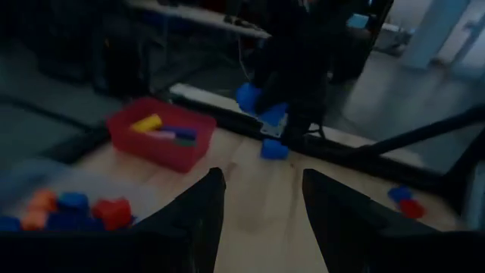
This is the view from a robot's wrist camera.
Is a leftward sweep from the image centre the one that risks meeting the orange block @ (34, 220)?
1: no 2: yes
2

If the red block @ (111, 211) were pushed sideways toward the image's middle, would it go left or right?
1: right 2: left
1

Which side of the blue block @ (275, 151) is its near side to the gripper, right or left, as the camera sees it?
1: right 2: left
2

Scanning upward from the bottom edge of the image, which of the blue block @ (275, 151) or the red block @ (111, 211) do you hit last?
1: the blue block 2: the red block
1

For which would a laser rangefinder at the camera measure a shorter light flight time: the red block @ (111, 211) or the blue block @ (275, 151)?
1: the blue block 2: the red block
2

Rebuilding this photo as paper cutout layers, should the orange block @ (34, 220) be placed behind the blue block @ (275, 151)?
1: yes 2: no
2

